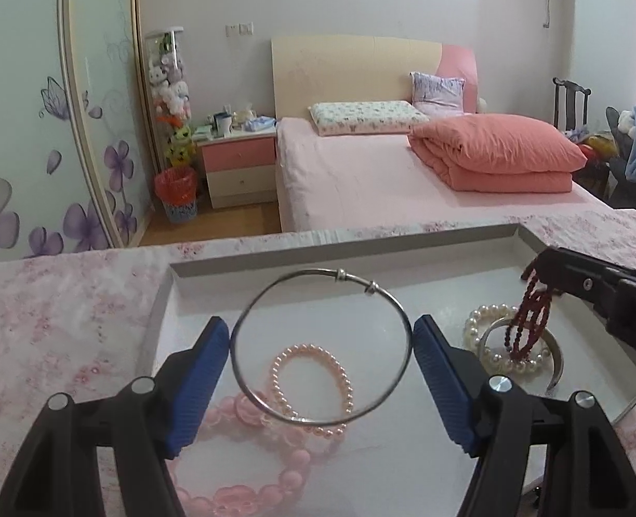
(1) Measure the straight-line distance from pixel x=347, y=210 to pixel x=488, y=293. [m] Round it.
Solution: Just about 0.8 meters.
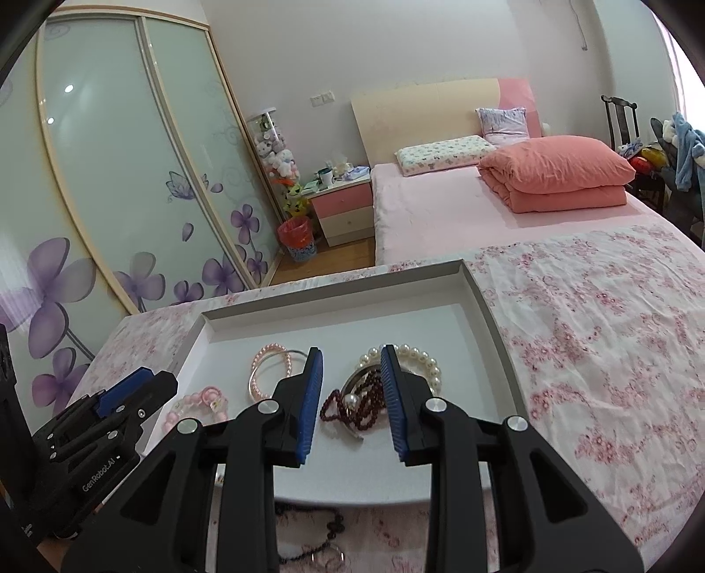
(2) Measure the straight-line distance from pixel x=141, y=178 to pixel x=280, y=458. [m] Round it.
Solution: Just about 1.4 meters.
